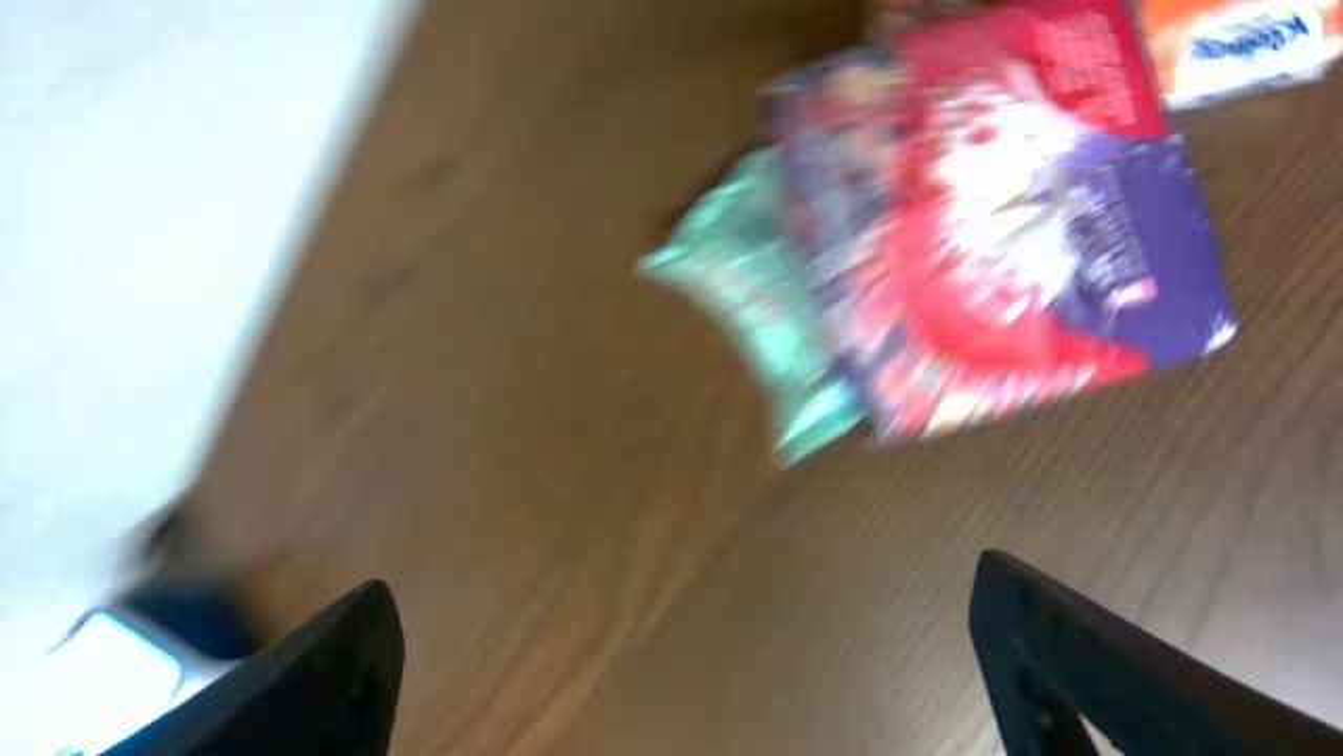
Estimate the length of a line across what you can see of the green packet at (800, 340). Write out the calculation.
Real span ≈ 12.0 cm
Edges: (698, 199), (859, 422)
Span in pixels = √((859 − 698)² + (422 − 199)²) = 275 px
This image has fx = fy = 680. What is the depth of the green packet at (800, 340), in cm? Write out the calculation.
Distance from the camera = focal length × real span ÷ span in pixels = 680 × 12.0 ÷ 275 = 29.7 cm
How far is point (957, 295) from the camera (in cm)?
21.3
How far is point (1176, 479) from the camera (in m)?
0.251
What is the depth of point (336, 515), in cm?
43.6
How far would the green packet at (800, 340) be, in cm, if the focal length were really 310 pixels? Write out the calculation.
Distance from the camera = focal length × real span ÷ span in pixels = 310 × 12.0 ÷ 275 = 13.5 cm
